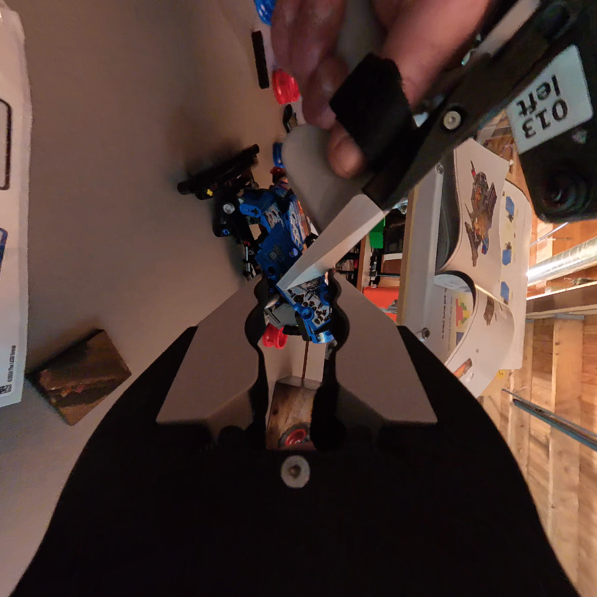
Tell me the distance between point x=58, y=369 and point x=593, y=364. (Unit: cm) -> approximately 495.2cm
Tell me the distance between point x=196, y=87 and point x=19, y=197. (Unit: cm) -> approximately 13.4cm
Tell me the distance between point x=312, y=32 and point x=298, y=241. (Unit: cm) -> approximately 9.7cm
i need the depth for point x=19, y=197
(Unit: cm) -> approximately 9.5cm
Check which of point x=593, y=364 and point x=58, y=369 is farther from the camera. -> point x=593, y=364
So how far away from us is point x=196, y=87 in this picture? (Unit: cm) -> approximately 17.0cm
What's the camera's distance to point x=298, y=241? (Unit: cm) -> approximately 16.9cm
